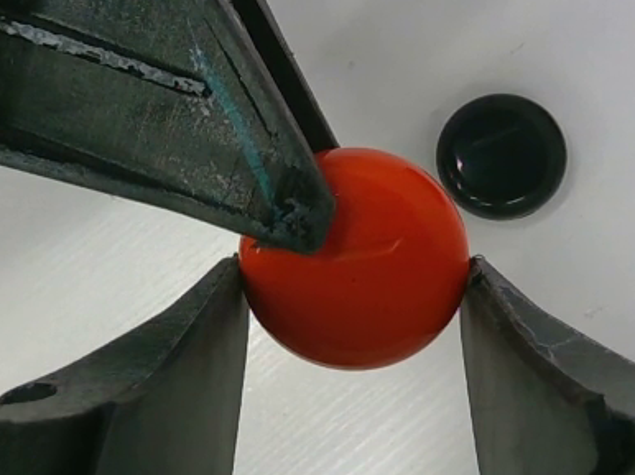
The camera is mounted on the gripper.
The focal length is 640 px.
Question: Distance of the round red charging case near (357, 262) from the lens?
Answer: around 0.127 m

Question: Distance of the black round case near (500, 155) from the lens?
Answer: around 0.233 m

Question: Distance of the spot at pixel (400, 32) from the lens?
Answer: around 0.270 m

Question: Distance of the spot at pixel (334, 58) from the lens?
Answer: around 0.276 m

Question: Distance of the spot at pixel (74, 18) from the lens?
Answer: around 0.113 m

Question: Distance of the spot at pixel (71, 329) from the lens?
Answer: around 0.289 m

